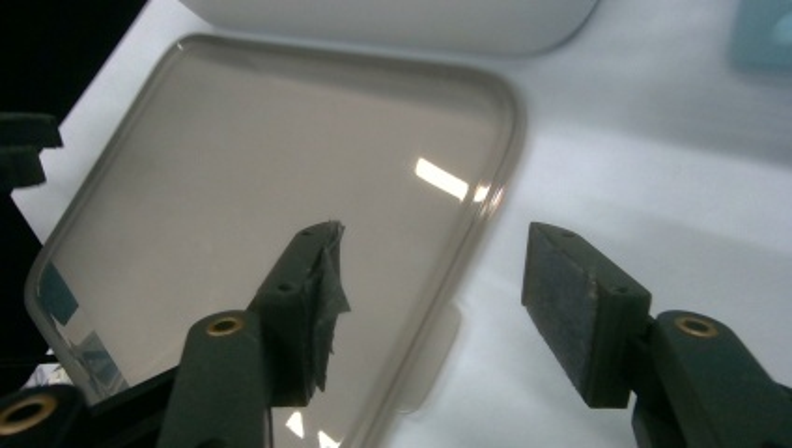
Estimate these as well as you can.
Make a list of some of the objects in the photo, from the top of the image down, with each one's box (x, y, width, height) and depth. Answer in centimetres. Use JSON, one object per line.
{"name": "gray plastic tray", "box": [26, 35, 499, 411], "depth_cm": 24.9}
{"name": "teal object", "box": [39, 263, 39, 62], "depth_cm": 27.5}

